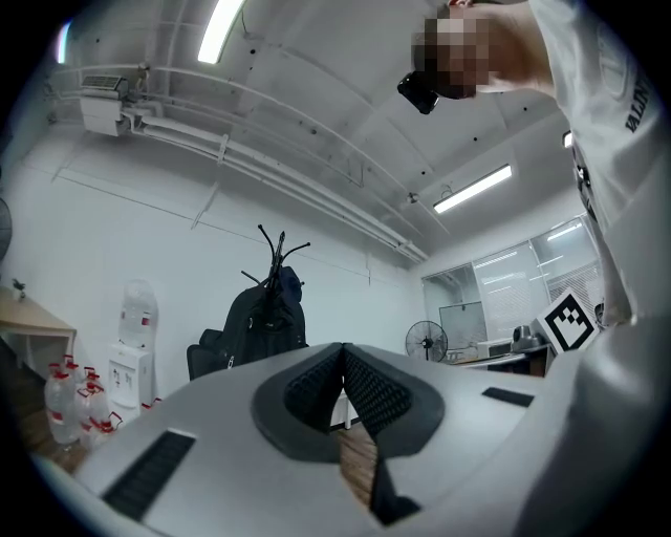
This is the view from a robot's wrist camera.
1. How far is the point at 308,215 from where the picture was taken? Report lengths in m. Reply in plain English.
In camera coordinates, the point at 308,215 has a depth of 2.28 meters.
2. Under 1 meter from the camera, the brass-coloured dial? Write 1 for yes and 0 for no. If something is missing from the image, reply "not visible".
not visible
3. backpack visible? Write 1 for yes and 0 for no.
1
